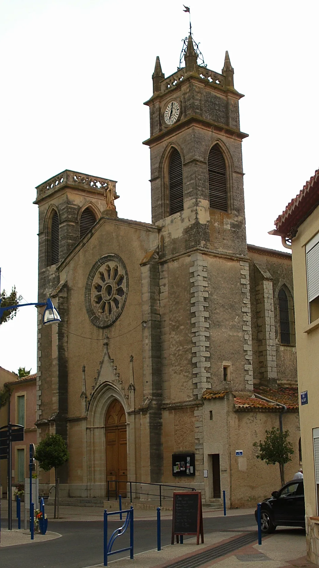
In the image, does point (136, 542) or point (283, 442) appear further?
point (283, 442)

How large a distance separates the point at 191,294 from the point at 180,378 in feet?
11.0

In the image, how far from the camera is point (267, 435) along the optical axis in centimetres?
2791

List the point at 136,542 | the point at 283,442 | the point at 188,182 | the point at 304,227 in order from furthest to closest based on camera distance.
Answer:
the point at 188,182
the point at 283,442
the point at 136,542
the point at 304,227

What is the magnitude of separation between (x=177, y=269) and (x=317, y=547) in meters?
19.0

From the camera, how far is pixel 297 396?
3180 centimetres

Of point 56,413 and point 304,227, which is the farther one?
point 56,413

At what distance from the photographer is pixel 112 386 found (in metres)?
33.2

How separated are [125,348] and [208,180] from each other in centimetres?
808

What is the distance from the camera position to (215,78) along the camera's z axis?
110ft

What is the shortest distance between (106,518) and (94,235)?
24360mm

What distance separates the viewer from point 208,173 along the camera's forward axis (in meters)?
32.1

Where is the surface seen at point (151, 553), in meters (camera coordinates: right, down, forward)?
(-0.17, 5.34, 14.95)

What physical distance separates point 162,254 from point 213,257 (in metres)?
2.36

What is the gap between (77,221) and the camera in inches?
1599

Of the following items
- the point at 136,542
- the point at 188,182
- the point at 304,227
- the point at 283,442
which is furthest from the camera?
the point at 188,182

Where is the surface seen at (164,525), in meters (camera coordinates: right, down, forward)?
(0.16, 6.92, 21.64)

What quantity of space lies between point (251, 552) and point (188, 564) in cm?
173

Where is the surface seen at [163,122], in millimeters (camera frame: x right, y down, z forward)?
(179, -7248, 33750)

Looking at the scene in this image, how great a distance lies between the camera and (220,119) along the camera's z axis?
33156 mm

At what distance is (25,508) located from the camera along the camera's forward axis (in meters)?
21.0

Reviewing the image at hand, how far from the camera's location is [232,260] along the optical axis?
31.5m

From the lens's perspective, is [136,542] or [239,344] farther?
[239,344]
